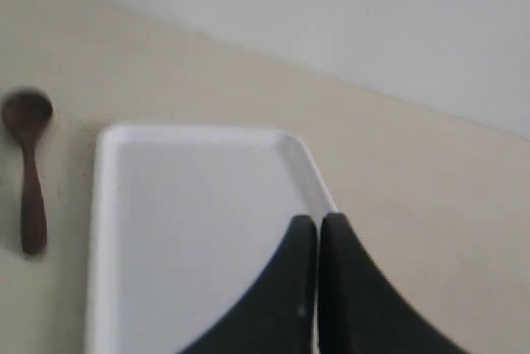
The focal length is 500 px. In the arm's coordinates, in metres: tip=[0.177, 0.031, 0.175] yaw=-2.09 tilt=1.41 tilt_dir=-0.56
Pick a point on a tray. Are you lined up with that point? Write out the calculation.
Tray: pixel (195, 203)
Where the gripper would land if lowered straight down: below the image
Error right in the image ≈ -0.061 m
Error up in the image ≈ 0.243 m
Image right, in the arm's axes = (cos(yaw), sin(yaw)) = (cos(-2.09), sin(-2.09)) = (-0.496, -0.868)
Image up, in the arm's axes = (-sin(yaw), cos(yaw)) = (0.868, -0.496)
Move = error right · image right + error up · image up = -0.061 · (-0.496, -0.868) + 0.243 · (0.868, -0.496) = (0.241, -0.068) m
New position = tip + move = (0.177, 0.031) + (0.241, -0.068) = (0.418, -0.037) m
Length of the move = √(0.241² + (-0.068)²) = 0.250 m
Lined up (within 0.02 m)? 0.250 ≥ 0.02, so no
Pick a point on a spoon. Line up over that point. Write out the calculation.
Spoon: pixel (27, 111)
Where the gripper would land if lowered straight down: below the image
Error right in the image ≈ -0.221 m
Error up in the image ≈ 0.304 m
Image right, in the arm's axes = (cos(yaw), sin(yaw)) = (cos(-2.09), sin(-2.09)) = (-0.496, -0.868)
Image up, in the arm's axes = (-sin(yaw), cos(yaw)) = (0.868, -0.496)
Move = error right · image right + error up · image up = -0.221 · (-0.496, -0.868) + 0.304 · (0.868, -0.496) = (0.373, 0.041) m
New position = tip + move = (0.177, 0.031) + (0.373, 0.041) = (0.550, 0.072) m
Length of the move = √(0.373² + 0.041²) = 0.375 m
Lined up already (within 0.02 m)? 0.375 ≥ 0.02, so no
